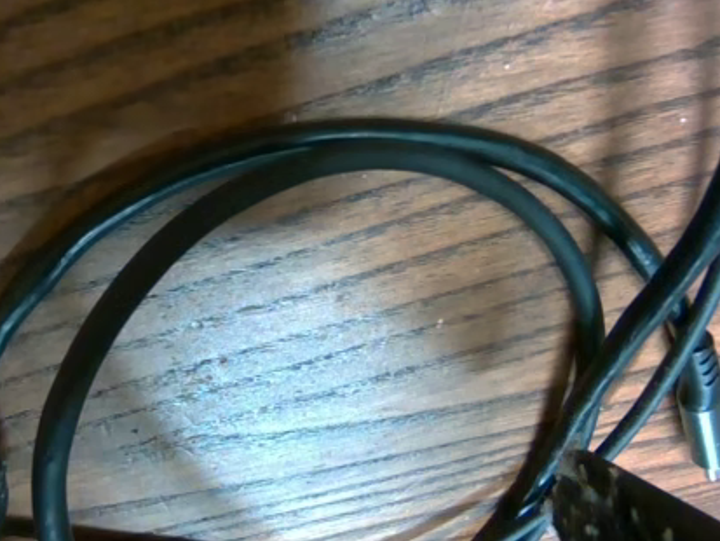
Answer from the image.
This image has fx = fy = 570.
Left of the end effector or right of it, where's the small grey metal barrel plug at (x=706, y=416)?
right
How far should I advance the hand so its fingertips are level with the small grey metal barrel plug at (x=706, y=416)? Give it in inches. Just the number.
0.8
